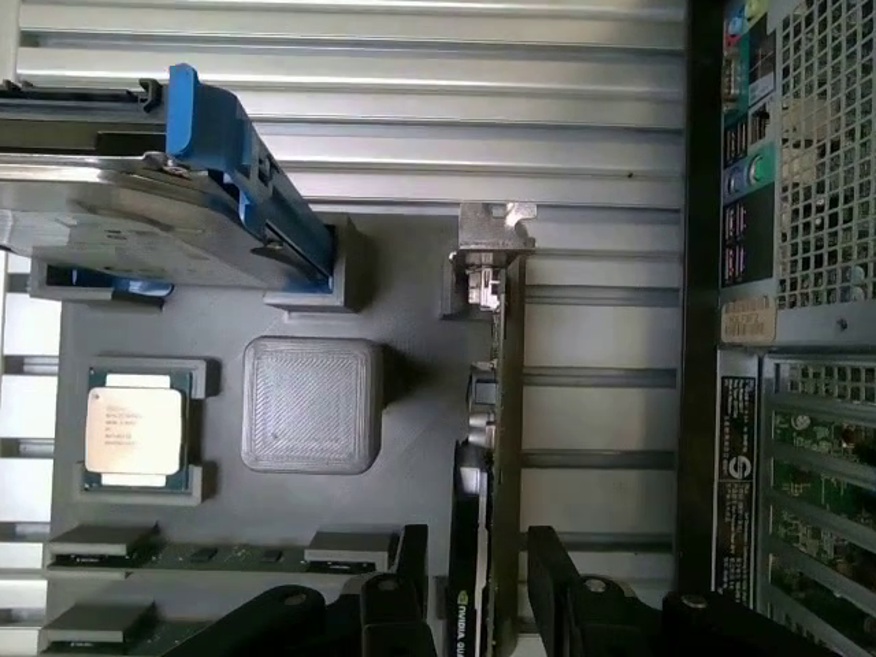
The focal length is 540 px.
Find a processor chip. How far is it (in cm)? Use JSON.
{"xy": [132, 423], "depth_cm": 23.2}
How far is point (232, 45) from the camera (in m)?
0.263
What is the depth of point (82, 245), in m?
0.167
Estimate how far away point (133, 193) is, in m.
0.111
